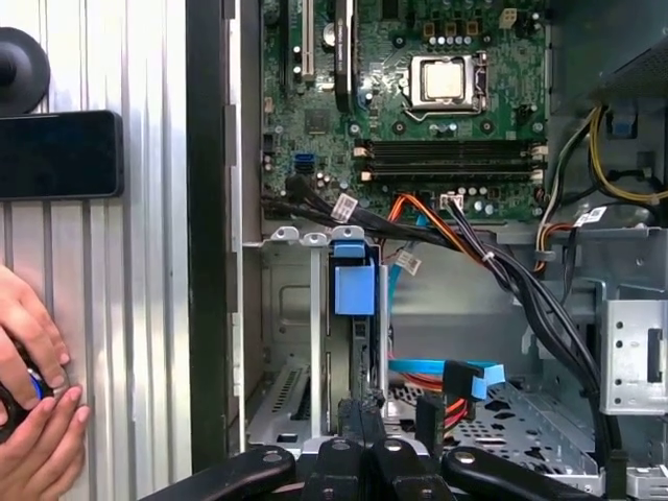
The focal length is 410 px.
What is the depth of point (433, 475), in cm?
9.4
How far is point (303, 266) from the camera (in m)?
0.381
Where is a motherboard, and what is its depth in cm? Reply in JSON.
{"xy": [395, 96], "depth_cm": 35.8}
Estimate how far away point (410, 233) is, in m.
0.302
